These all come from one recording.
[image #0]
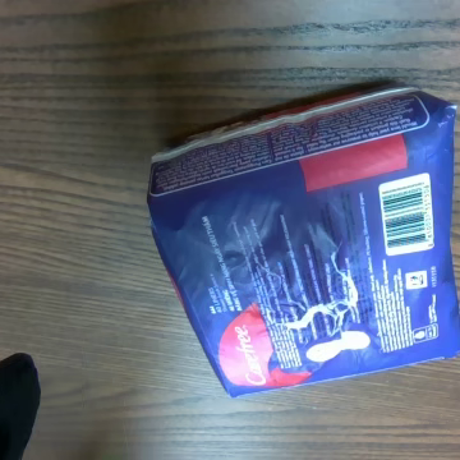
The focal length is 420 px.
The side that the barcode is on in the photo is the right.
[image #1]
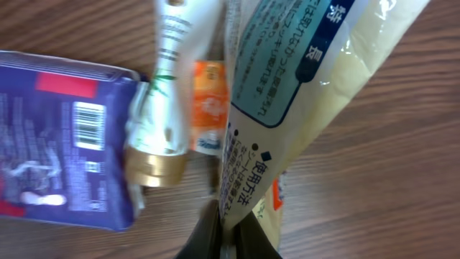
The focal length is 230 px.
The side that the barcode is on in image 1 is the left.
